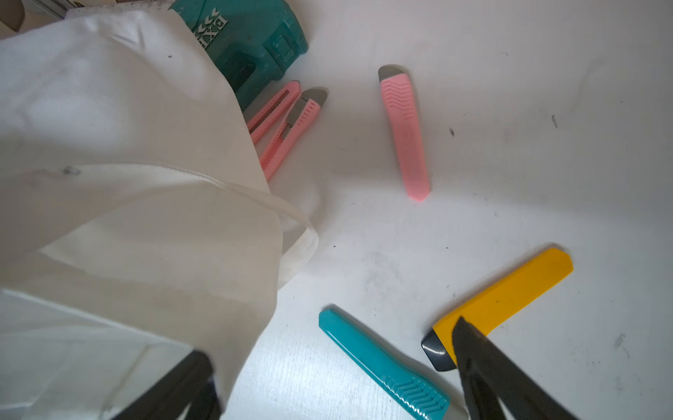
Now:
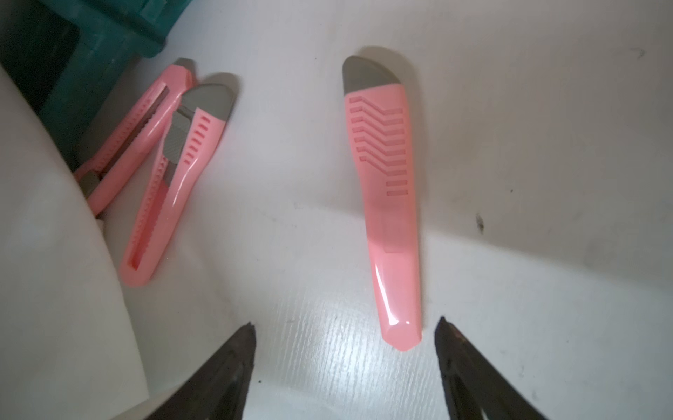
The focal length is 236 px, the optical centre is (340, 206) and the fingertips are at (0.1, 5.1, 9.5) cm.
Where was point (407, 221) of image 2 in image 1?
[415, 130]
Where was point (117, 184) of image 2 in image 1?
[257, 136]
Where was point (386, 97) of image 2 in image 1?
[400, 78]
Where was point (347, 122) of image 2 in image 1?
[382, 93]
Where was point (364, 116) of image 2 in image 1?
[390, 88]
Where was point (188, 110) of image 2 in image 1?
[302, 99]
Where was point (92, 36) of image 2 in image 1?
[263, 66]
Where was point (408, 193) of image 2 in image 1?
[414, 117]
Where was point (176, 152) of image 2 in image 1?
[293, 119]
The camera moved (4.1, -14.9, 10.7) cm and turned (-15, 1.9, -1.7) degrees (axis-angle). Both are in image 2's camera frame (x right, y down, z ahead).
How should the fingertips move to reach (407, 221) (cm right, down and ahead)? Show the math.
In image 1: (415, 130)
Lens distortion: small
Corrected for the turn = (415, 130) rotated by (15, -1.9, 1.7) degrees = (419, 58)
Parallax in y = 58 - 221 = -163 px
Pixels from centre = 58 - 206 = -148 px
Depth = (focal length * move down - pixels from centre * move ahead) / parallax = (236 * (-14.9) - (-148) * 10.7) / (-163) = (-3516.4 - (-1583.6)) / (-163) = -1932.8 / (-163) = 11.9 cm
Right of the camera = (x - centre x) * depth / focal length = (407 - 340) * 11.9 / 236 = 3.4 cm
Down from the camera = (y - centre y) * depth / focal length = (221 - 206) * 11.9 / 236 = 0.8 cm
From the fingertips = (right, down, depth) - fingertips = (3.4, 0.8, 11.9) - (0.1, 5.1, 9.5) = (3.3, -4.3, 2.4) cm
Between the fingers? no
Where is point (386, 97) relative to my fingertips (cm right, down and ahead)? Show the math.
In image 1: (400, 78)
Lens distortion: small, but non-square pixels can throw off triangulation
Estimated depth ≈ 12.4 cm
Right of the camera ≈ 2.4 cm
Down from the camera ≈ -5.4 cm
From the fingertips = (right, down, depth) - fingertips = (2.4, -5.4, 12.4) - (0.1, 5.1, 9.5) = (2.3, -10.5, 2.9) cm
Between the fingers? no
